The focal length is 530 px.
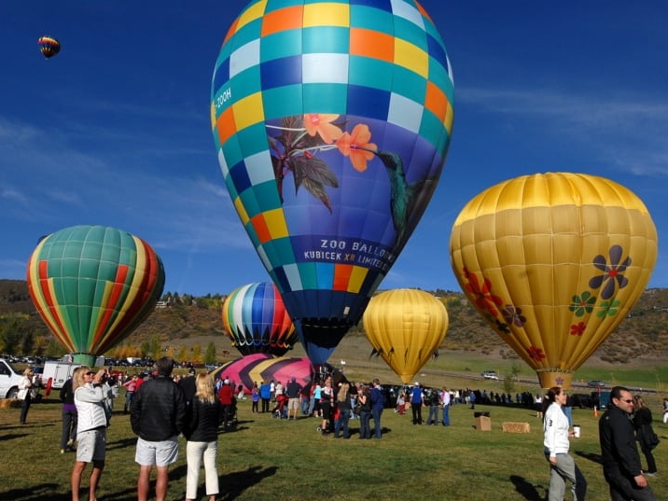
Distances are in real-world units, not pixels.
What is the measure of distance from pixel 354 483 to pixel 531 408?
30339 millimetres

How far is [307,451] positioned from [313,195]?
9.78m

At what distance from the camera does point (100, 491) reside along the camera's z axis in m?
7.82

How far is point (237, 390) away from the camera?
31670 mm

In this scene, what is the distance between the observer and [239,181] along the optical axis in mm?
21405

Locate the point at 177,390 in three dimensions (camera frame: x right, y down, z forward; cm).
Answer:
(-188, 168, 632)

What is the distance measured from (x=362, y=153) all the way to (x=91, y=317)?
23155 millimetres

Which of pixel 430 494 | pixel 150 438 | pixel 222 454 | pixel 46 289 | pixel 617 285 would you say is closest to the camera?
pixel 150 438

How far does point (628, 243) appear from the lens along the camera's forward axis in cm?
2535

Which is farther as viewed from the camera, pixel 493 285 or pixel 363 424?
pixel 493 285

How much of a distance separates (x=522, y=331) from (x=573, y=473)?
807 inches

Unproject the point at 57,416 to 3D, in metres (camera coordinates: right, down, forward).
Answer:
(-9.52, 5.71, 18.00)

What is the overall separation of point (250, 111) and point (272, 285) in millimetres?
27432

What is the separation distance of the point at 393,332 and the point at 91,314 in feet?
67.9

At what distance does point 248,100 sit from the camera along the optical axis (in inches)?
801

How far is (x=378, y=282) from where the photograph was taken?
2113cm

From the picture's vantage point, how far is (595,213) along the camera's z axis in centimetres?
2537

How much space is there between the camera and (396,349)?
129 feet

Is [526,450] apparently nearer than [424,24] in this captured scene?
Yes

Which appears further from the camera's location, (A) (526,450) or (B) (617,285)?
(B) (617,285)

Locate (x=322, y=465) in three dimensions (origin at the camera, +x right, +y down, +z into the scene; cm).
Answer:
(-23, 424, 1047)

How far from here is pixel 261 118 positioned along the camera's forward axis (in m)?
20.0

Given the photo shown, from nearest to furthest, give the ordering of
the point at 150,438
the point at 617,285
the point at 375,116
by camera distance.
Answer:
the point at 150,438 < the point at 375,116 < the point at 617,285
